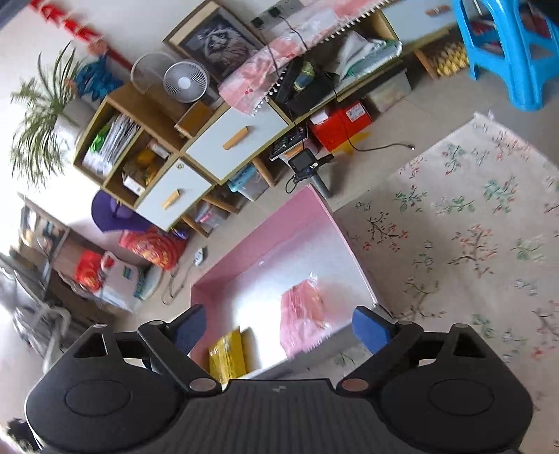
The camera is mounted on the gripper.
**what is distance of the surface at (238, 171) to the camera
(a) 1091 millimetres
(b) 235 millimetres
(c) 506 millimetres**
a

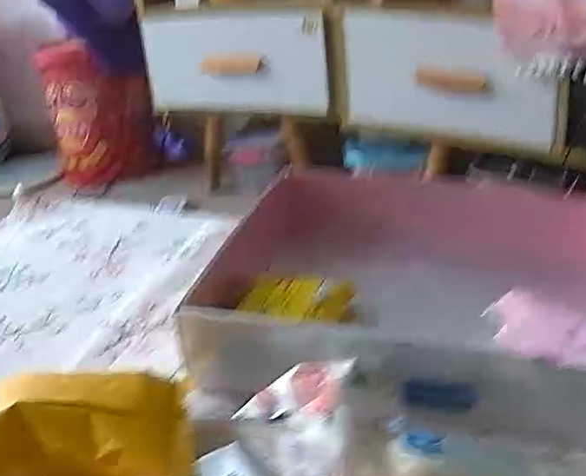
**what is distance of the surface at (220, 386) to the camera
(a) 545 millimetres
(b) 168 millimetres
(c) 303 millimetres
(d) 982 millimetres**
c

